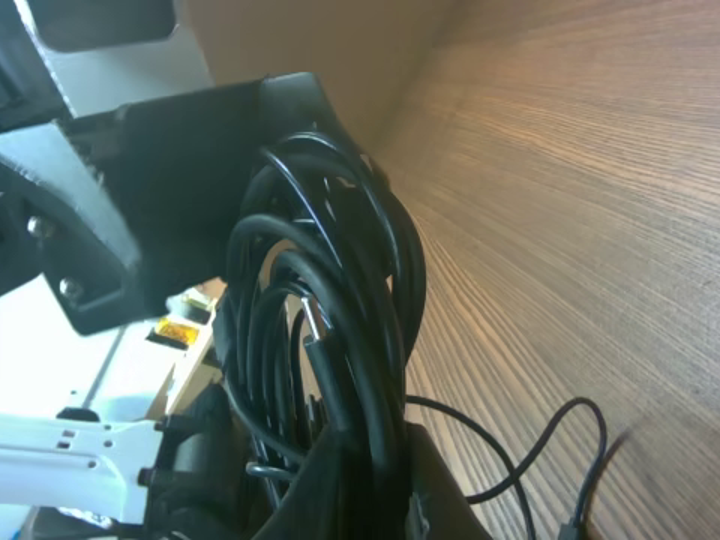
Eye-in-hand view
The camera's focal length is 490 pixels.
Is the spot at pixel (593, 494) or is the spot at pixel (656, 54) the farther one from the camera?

spot at pixel (656, 54)

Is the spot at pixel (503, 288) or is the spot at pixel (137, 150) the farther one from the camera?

spot at pixel (503, 288)

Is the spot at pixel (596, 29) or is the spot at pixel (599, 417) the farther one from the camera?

spot at pixel (596, 29)

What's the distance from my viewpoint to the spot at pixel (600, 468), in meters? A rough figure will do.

0.25

